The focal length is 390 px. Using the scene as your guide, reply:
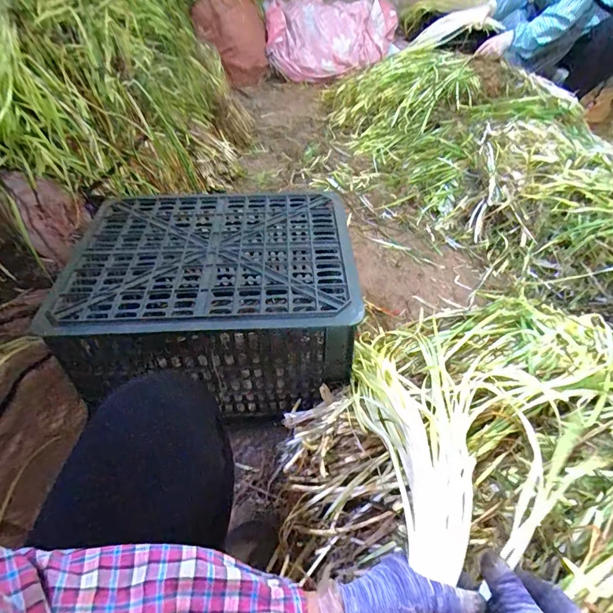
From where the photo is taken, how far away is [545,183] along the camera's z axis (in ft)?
3.689

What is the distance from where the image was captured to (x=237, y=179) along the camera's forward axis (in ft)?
4.663

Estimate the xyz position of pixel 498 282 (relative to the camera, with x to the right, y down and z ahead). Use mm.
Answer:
(523, -65, 1060)

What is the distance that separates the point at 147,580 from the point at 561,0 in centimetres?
221.4

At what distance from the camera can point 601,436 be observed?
562mm

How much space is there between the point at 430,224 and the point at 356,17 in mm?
1711

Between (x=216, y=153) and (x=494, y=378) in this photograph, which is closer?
(x=494, y=378)

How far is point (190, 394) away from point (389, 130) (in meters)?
1.356

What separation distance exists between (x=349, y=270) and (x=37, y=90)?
0.661m

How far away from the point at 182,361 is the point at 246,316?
147 millimetres

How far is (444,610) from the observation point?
31.3cm

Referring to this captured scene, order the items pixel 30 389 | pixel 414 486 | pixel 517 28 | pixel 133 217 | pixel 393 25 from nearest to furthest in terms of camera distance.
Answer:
pixel 414 486 → pixel 133 217 → pixel 30 389 → pixel 517 28 → pixel 393 25

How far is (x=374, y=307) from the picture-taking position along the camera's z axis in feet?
3.295

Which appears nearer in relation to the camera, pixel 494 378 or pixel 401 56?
pixel 494 378

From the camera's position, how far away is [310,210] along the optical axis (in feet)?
2.562

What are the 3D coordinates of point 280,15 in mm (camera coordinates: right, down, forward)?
(-151, -1666, 2231)

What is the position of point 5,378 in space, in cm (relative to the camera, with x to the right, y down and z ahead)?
(-65.1, 15.7, 84.3)

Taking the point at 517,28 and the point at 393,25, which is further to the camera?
the point at 393,25

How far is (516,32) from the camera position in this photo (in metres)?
1.634

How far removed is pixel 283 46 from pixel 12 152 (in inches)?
73.86

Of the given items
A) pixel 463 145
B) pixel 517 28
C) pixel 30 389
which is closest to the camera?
pixel 30 389

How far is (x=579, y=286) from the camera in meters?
0.988

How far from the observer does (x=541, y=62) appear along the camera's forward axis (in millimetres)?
1688
